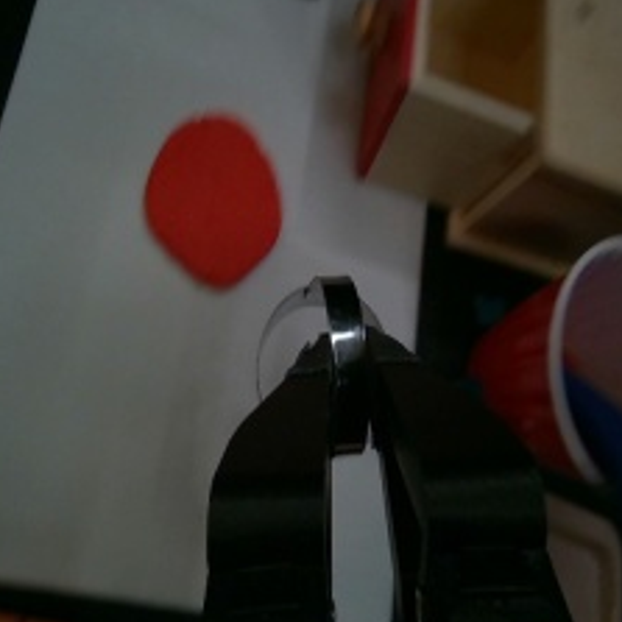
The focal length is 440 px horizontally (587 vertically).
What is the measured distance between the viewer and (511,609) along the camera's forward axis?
6.5cm

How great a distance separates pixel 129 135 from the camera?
27.0 cm

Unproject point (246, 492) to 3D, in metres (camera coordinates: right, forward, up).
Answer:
(-0.011, 0.073, -0.023)

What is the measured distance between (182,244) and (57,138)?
88 millimetres

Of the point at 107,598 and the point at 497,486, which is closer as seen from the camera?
the point at 497,486

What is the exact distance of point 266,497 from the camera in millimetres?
73

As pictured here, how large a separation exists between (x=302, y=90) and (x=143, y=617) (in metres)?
0.258

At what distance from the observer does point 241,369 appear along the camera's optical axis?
25.7 cm

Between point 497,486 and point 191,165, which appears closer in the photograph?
point 497,486

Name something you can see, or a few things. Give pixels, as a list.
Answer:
- dough (216, 196)
- round metal cutter (327, 322)

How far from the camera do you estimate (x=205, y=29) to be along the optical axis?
0.296 m

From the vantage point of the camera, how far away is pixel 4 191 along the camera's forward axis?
24.8 centimetres

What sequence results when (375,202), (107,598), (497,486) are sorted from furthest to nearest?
(375,202) > (107,598) > (497,486)

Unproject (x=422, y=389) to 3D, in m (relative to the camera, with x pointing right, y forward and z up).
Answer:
(0.025, 0.097, -0.013)

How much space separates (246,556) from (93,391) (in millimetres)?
198

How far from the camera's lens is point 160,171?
267 mm

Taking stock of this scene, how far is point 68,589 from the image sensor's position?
0.717 ft

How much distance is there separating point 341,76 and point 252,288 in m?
0.139
